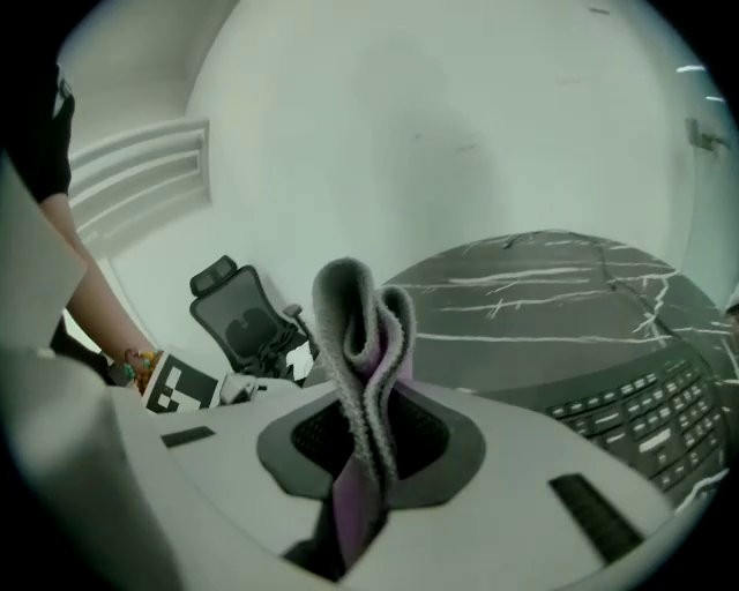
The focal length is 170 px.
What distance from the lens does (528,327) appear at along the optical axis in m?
0.20

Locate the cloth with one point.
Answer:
(360,336)

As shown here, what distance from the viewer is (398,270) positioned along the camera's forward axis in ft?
2.27

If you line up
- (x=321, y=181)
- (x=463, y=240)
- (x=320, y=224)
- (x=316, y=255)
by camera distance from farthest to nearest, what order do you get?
(x=316, y=255) → (x=320, y=224) → (x=321, y=181) → (x=463, y=240)

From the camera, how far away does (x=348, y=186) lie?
1.901 feet

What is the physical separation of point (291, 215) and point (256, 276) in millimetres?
521

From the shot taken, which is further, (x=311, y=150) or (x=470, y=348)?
(x=311, y=150)

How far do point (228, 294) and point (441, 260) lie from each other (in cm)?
119.9

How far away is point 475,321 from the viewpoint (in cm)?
25.3

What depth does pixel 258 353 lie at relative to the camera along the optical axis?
961 millimetres

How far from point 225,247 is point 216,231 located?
6.17 inches

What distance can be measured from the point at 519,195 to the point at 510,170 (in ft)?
0.25

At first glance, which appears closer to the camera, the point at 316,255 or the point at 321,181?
the point at 321,181

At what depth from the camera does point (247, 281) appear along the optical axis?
984mm

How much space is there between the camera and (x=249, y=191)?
30.95 inches

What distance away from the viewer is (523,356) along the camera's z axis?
17.0 centimetres

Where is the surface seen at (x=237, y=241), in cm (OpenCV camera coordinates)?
(-105.4, -40.6, 111.9)

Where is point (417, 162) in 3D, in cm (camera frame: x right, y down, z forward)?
(13.3, -40.2, 44.8)
